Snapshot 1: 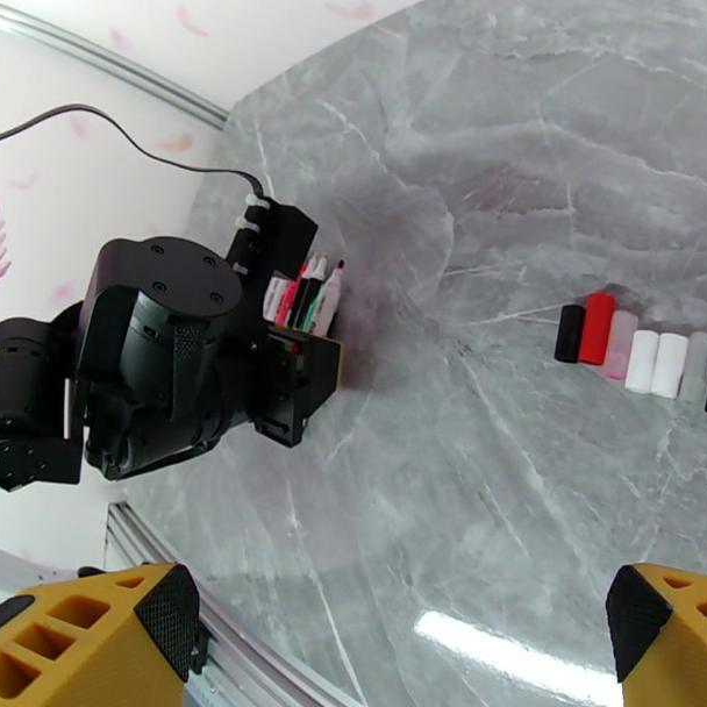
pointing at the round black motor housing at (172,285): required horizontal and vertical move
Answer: Left: 9.9 centimeters / up: 2.4 centimeters
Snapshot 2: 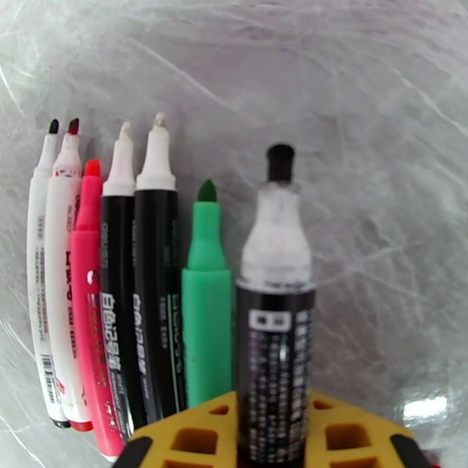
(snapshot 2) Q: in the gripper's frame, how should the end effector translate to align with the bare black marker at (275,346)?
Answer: Left: 0.2 centimeters / up: 4.4 centimeters
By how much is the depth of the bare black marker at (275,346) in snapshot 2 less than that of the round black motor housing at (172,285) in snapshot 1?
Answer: 13.7 centimeters
